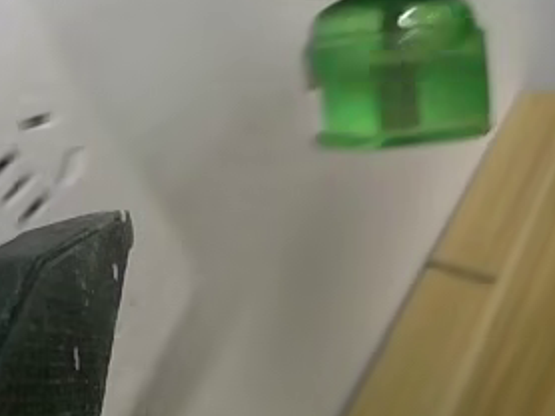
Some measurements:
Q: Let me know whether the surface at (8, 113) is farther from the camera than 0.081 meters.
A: yes
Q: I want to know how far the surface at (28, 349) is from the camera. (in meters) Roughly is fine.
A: about 0.08 meters
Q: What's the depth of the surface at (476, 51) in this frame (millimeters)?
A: about 159 millimeters
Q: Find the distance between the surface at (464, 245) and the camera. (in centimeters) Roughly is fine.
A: about 50 centimeters
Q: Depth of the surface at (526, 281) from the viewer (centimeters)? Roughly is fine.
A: about 46 centimeters
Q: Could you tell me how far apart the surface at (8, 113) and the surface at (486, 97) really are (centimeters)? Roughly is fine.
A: about 10 centimeters
